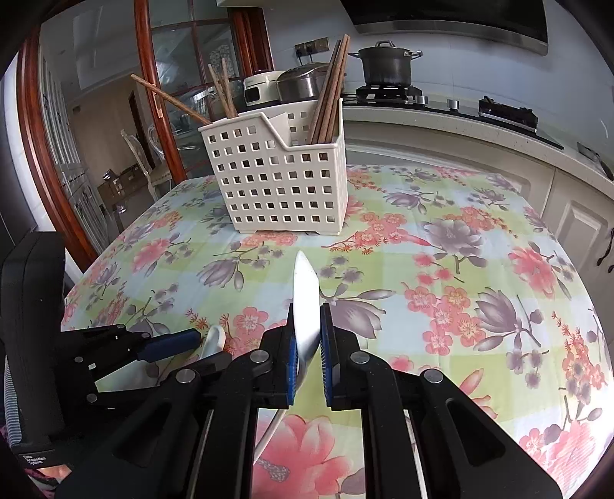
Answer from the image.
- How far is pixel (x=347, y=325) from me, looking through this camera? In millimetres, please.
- around 181 mm
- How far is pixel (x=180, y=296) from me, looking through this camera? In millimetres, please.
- around 230 mm
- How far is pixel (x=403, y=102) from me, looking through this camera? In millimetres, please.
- around 646 mm
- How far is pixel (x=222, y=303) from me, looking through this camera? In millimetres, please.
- around 216 mm
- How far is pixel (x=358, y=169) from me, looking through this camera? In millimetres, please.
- around 429 mm
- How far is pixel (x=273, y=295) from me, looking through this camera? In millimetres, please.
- around 216 mm
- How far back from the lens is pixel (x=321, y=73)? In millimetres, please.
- around 859 mm
